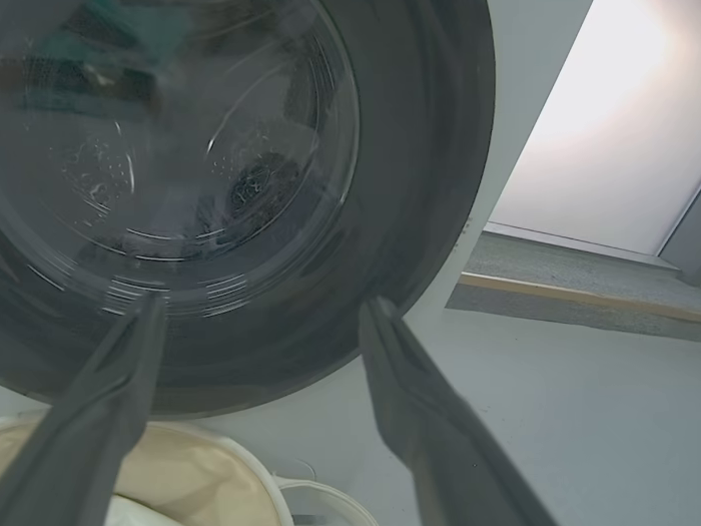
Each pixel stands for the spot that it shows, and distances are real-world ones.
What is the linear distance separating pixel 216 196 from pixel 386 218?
0.152 metres

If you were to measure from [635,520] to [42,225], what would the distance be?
101.6cm

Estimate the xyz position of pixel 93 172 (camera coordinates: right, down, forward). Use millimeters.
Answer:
(-218, -77, 393)

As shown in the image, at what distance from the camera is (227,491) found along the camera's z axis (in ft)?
1.649

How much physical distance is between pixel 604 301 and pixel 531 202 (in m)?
0.398

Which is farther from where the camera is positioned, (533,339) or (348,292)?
(533,339)

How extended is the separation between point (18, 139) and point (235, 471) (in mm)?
369

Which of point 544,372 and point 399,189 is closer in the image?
point 399,189

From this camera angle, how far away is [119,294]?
16.84 inches

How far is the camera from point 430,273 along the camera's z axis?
0.444 m

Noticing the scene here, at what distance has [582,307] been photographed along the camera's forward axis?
5.133 ft

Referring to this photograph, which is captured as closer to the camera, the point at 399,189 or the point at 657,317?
the point at 399,189

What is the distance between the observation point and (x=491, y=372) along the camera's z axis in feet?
3.828

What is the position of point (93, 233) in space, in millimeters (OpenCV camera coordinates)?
(-232, -26, 420)

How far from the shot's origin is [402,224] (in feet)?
1.402

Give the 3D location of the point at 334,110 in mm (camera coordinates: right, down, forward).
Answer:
(-13, -122, 400)

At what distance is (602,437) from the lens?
3.575 feet

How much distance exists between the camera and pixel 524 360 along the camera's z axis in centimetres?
126.2

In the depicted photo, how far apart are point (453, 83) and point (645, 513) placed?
90.4cm

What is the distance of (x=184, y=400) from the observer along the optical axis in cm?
44.4

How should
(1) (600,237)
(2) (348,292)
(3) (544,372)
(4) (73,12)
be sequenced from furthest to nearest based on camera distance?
(1) (600,237)
(3) (544,372)
(2) (348,292)
(4) (73,12)

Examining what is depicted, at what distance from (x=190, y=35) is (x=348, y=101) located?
131 mm

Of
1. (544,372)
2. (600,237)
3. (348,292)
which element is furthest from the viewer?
(600,237)
